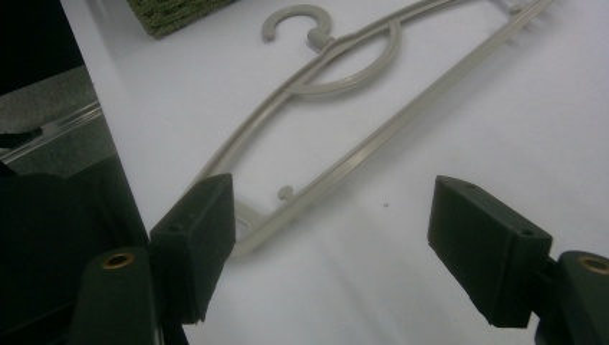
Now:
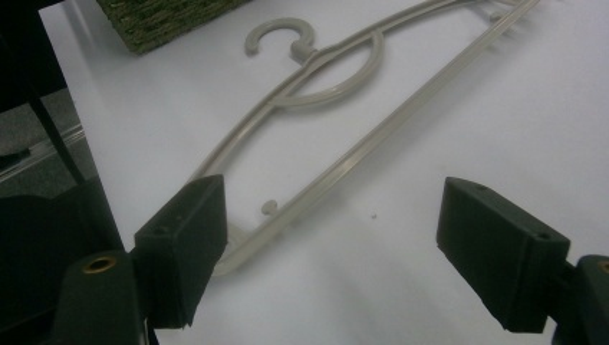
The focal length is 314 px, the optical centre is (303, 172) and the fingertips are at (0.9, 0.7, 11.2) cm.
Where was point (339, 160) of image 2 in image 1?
[349, 153]
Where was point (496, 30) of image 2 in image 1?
[515, 24]
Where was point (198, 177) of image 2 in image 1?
[210, 172]
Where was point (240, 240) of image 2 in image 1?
[257, 223]
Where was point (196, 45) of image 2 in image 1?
[213, 30]
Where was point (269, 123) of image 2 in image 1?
[286, 110]
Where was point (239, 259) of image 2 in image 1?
[254, 242]
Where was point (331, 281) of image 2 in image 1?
[342, 265]
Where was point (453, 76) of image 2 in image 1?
[470, 69]
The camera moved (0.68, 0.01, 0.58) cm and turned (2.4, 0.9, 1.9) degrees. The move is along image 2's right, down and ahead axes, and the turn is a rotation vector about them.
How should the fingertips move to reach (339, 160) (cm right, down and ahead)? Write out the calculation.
Match in image 1: (349, 153)
Lens distortion: small
Without the rotation = (349, 153) rotated by (-2.4, -0.9, -1.9) degrees = (343, 165)
Parallax in y = 165 - 160 = 5 px, too small to triangulate
Depth by eye ≈ 19.3 cm
Right of the camera = (x - centre x) × depth / focal length = (339 - 303) × 19.3 / 314 = 2.2 cm
Down from the camera = (y - centre y) × depth / focal length = (160 - 172) × 19.3 / 314 = -0.7 cm
From the fingertips = (right, down, depth) - fingertips = (2.2, -0.7, 19.3) - (0.9, 0.7, 11.2) = (1.3, -1.4, 8.1) cm
Would closing now pinch that exact spot? no
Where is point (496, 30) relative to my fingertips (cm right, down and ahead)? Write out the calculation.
Match in image 1: (515, 24)
Lens distortion: small
Without the rotation = (515, 24) rotated by (-2.4, -0.9, -1.9) degrees = (499, 35)
Parallax in y = 35 - 30 = 5 px, too small to triangulate
Depth by eye ≈ 24.6 cm
Right of the camera ≈ 15.3 cm
Down from the camera ≈ -11.2 cm
From the fingertips = (right, down, depth) - fingertips = (15.3, -11.2, 24.6) - (0.9, 0.7, 11.2) = (14.4, -11.9, 13.4) cm
Would closing now pinch that exact spot? no
